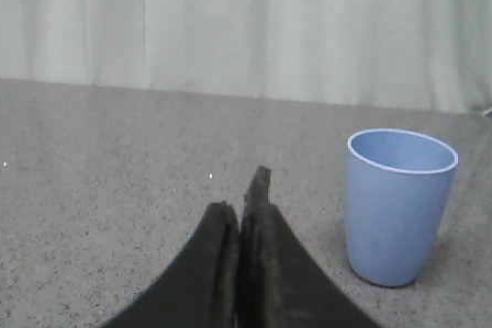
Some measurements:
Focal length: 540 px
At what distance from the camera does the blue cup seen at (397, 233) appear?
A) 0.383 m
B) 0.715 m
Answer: A
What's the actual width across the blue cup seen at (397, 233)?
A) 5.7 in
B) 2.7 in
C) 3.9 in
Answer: B
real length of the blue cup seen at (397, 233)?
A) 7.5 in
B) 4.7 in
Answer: B
